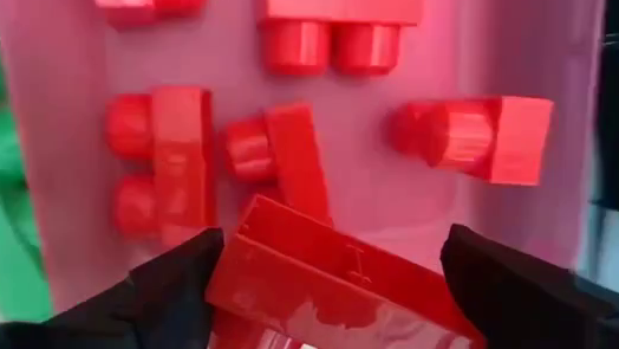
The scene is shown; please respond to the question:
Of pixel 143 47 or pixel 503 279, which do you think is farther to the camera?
pixel 143 47

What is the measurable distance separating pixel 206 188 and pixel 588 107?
0.481 ft

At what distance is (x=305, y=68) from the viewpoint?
0.160m

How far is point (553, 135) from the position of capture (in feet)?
0.515

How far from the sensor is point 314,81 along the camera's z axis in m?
0.183

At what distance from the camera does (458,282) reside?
93 mm

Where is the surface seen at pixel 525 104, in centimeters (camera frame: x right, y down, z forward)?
(8.1, -2.6, 14.6)

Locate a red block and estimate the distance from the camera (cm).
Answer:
[341,298], 7.9 cm

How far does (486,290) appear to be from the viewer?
83 millimetres

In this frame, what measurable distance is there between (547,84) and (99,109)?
0.182m

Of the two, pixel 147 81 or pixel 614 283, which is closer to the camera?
pixel 147 81

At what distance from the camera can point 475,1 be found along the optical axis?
0.608 feet

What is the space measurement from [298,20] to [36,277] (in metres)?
0.138

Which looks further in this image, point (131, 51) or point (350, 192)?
point (350, 192)

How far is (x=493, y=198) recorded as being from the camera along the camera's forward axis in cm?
19.1

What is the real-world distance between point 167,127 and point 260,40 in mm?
61

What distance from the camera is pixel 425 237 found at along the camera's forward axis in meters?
0.212

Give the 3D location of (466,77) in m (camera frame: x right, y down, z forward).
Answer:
(0.079, -0.049, 0.196)
